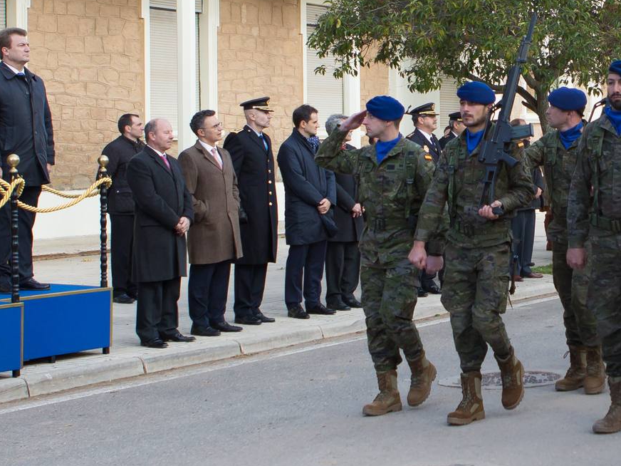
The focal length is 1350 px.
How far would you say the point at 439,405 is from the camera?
7.79 m

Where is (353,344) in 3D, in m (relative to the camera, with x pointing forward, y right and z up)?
(10.68, 0.35, -0.89)

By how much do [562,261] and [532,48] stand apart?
21.7ft

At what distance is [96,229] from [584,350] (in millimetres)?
12190

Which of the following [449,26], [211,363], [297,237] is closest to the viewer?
[211,363]

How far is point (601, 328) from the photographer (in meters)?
6.99

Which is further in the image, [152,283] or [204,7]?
[204,7]

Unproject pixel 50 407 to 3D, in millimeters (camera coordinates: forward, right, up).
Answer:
(8107, -1535, -1037)

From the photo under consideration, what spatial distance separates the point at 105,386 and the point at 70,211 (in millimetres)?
10570

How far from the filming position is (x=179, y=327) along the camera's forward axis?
11.1m

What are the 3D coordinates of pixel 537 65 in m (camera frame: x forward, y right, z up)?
(15.02, 2.56, 1.89)

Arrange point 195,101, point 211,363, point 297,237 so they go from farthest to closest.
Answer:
point 195,101 → point 297,237 → point 211,363

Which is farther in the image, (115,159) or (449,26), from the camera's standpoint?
(449,26)

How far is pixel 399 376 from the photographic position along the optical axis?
9099 millimetres

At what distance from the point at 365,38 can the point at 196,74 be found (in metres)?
4.78

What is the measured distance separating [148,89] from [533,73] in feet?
25.2

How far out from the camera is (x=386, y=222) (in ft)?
24.3

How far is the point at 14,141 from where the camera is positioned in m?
10.1

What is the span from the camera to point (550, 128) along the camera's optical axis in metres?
9.15

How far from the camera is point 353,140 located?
23.0 m

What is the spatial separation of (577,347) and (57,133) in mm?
12648

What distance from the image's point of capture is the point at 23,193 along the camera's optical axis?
1056 centimetres

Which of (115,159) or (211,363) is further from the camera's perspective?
(115,159)
